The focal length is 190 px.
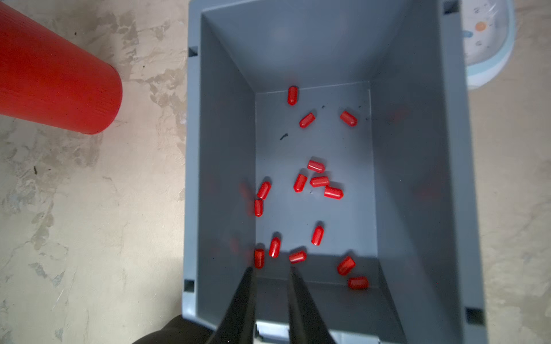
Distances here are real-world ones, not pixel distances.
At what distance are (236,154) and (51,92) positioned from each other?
0.229m

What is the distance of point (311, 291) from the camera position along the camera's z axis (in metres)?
0.194

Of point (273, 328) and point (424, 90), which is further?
point (273, 328)

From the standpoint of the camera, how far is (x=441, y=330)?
4.04 inches

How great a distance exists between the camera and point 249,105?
21.7 cm

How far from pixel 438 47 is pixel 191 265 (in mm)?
182

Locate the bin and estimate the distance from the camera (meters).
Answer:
(226, 149), 0.162 meters

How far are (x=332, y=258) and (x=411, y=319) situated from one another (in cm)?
8.3

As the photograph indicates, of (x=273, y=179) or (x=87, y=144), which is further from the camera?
(x=87, y=144)

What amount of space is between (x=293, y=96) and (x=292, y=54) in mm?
51

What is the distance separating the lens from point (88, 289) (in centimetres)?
27.6

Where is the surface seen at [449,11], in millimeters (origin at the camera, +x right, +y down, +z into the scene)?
(94, -79, 102)

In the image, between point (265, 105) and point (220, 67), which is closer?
point (220, 67)

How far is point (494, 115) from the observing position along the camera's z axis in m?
0.191

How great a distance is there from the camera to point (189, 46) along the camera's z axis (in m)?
0.133

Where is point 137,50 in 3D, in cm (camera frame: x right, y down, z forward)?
(-20.3, -16.8, 29.0)

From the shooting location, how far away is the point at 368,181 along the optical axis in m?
0.209

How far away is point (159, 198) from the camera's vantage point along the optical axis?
0.263 meters
